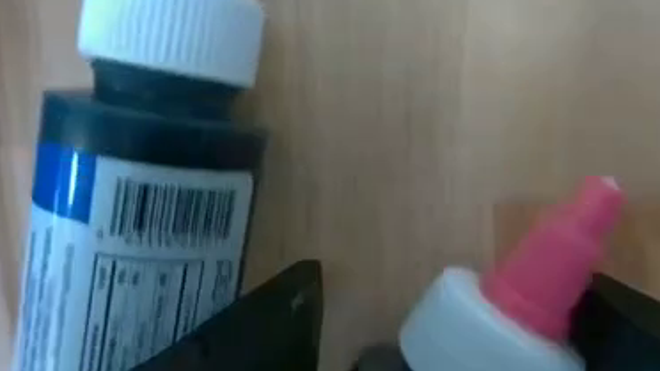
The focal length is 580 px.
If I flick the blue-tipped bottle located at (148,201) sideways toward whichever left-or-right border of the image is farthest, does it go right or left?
right
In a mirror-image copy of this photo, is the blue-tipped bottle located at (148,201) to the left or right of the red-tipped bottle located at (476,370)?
right
